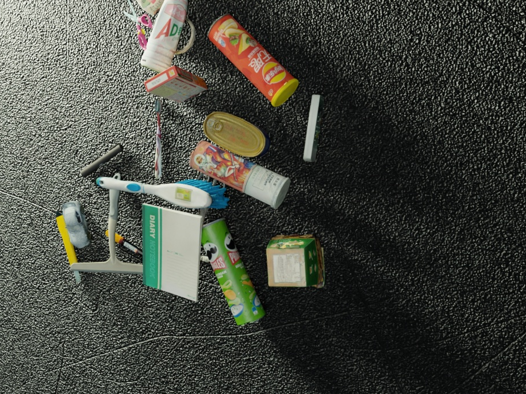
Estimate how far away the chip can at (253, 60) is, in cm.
111.4
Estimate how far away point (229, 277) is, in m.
1.130
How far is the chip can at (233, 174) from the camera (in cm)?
114.3
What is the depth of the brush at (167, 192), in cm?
120.0
